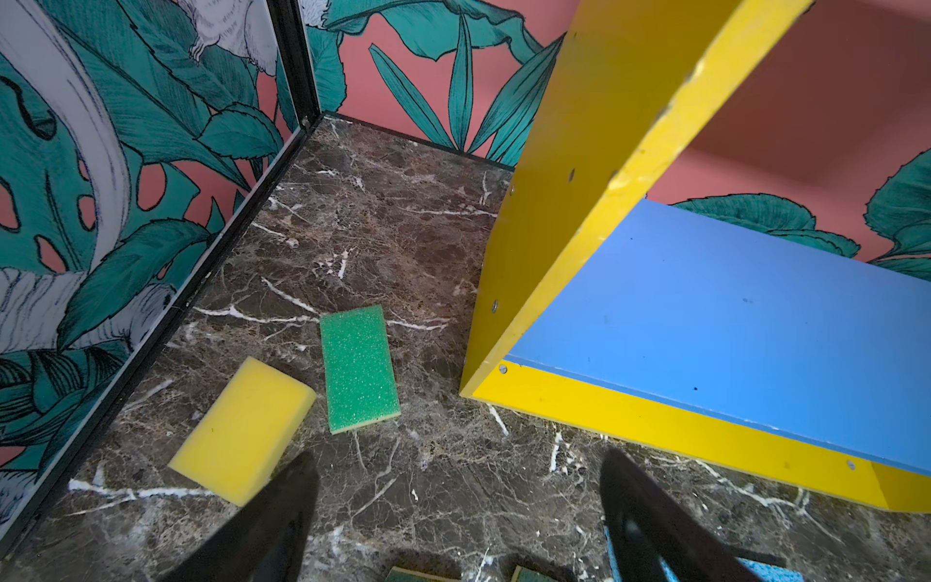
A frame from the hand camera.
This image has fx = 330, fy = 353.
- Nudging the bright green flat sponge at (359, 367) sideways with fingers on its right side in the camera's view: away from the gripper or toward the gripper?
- away from the gripper
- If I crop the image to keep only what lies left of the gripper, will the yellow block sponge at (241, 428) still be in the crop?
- yes
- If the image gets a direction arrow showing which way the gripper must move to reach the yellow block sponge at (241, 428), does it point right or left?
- left
